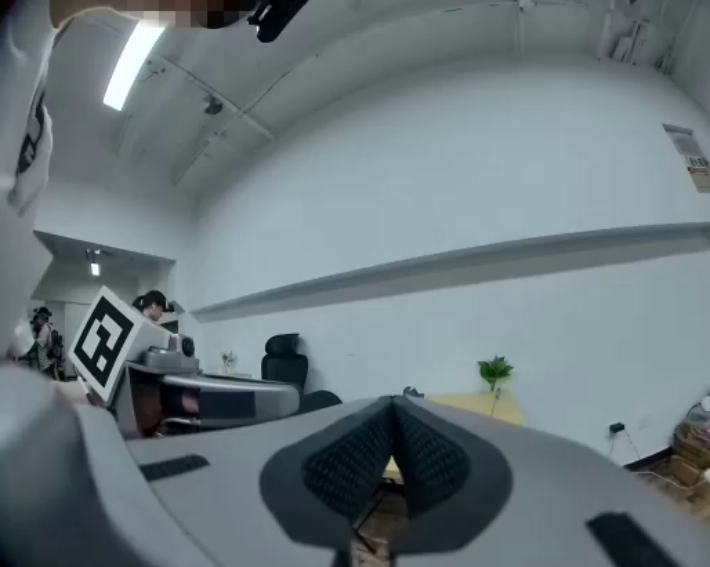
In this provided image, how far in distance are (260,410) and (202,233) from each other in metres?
3.203

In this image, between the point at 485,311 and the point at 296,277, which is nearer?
the point at 485,311

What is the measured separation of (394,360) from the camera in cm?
118.7

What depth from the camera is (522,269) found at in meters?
0.897

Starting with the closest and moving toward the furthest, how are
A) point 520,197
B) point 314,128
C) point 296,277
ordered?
1. point 520,197
2. point 296,277
3. point 314,128

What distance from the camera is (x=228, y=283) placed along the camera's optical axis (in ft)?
6.381

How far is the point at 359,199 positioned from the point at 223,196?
2.087 metres

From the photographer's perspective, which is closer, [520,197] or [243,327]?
[520,197]

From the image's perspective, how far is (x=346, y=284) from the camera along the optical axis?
1437mm

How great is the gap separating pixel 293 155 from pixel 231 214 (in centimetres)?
96.5

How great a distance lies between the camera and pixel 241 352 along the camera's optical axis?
198.4 centimetres

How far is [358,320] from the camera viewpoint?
53.14 inches

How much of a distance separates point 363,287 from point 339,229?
0.407 m

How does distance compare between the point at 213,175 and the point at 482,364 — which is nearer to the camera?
the point at 482,364

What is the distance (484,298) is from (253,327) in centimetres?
193.2

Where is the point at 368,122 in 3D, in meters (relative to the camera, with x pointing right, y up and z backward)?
(0.059, 1.242, -1.393)

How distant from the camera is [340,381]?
1360 mm

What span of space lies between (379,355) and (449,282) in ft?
2.030

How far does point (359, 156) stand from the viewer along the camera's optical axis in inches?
53.47

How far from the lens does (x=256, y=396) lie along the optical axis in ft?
0.438

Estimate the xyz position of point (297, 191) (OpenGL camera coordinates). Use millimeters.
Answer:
(-471, 737, -1615)

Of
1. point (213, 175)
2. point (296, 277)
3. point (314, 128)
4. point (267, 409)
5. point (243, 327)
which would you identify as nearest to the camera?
point (267, 409)

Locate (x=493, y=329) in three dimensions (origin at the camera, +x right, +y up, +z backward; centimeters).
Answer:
(72.8, -24.0, -93.2)
